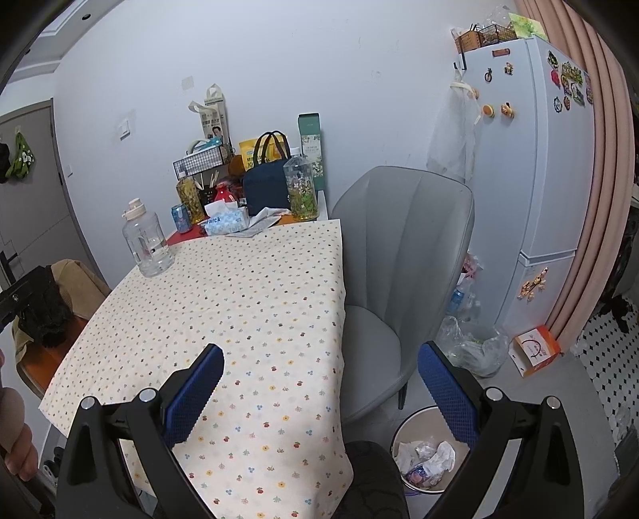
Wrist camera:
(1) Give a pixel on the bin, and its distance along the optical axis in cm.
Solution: <403, 433>, 52.8 cm
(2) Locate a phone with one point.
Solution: The camera can't see the phone from here.
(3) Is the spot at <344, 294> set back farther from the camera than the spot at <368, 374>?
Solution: No
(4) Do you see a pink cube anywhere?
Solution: No
